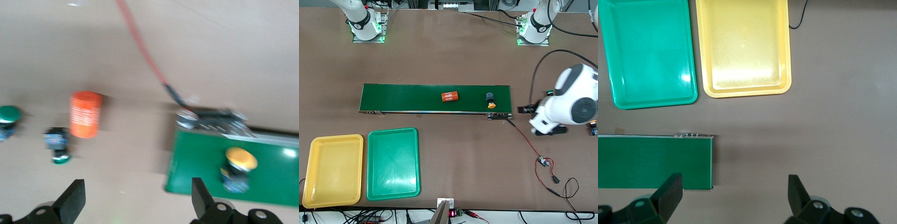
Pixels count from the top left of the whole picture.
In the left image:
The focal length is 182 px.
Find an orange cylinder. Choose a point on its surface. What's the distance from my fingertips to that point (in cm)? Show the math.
Where the fingertips would meet: pixel (139, 182), depth: about 16.4 cm
Orange cylinder: pixel (85, 114), depth: about 32.3 cm
Ahead = object depth - fingertip depth = 32.3 - 16.4 = 15.9 cm
Right of the fingertips: about -10.6 cm
Down from the fingertips: about -6.2 cm
Distance = sqrt(ahead^2 + right^2 + down^2) = sqrt(15.9^2 + (-10.6)^2 + (-6.2)^2) = 20.1 cm
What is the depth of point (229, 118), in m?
0.313
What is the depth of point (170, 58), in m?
0.313
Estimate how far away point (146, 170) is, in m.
0.435
